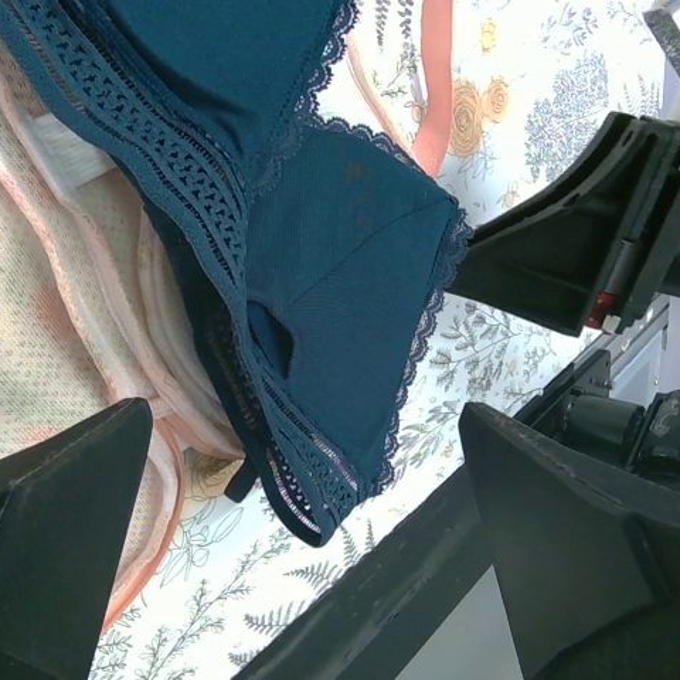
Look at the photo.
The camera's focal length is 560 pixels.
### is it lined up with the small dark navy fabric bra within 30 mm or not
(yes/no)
Yes.

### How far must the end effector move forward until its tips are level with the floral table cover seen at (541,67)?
Approximately 320 mm.

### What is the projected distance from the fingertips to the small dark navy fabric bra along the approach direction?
84 mm from the fingertips.

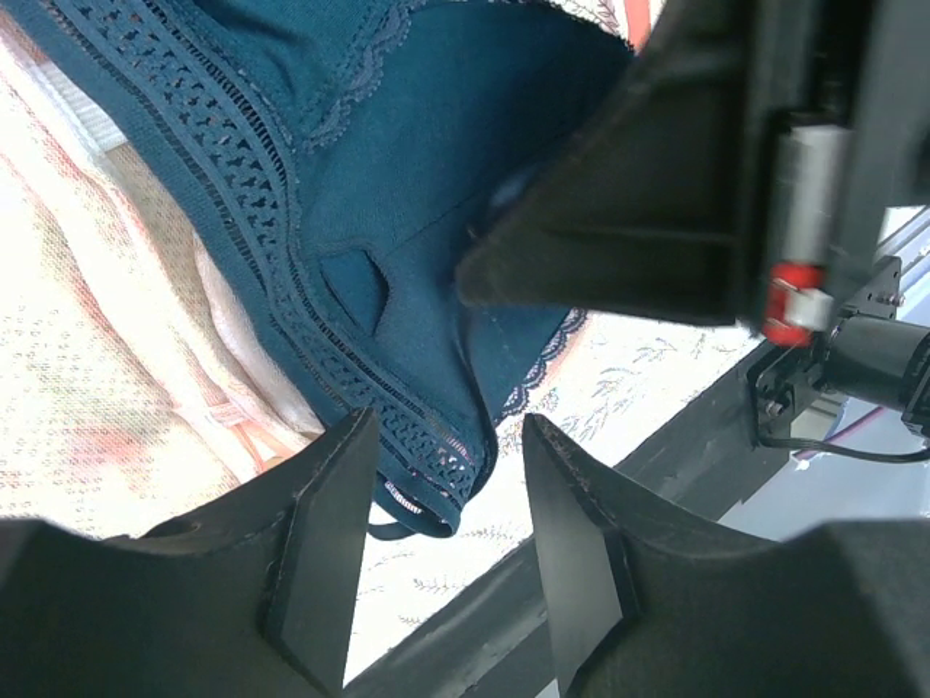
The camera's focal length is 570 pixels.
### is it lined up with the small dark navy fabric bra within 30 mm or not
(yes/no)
No.

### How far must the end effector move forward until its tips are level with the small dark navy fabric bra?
Approximately 65 mm.

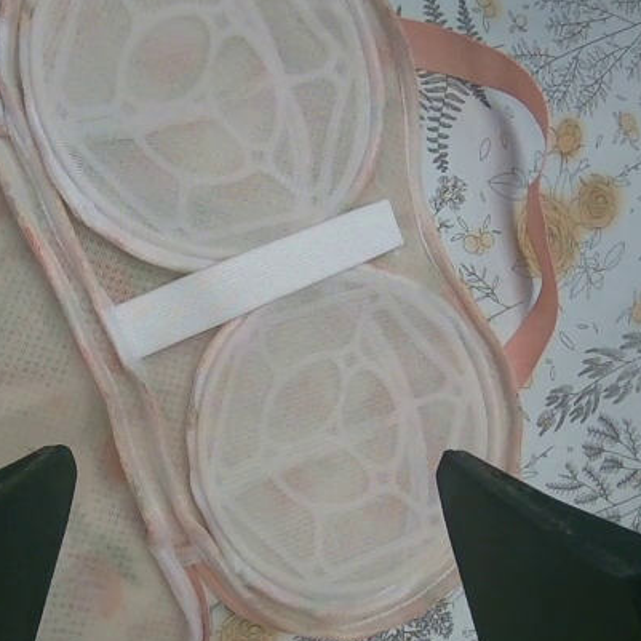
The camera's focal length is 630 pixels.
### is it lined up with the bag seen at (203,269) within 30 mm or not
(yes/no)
No.

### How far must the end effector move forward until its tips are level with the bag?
Approximately 114 mm.

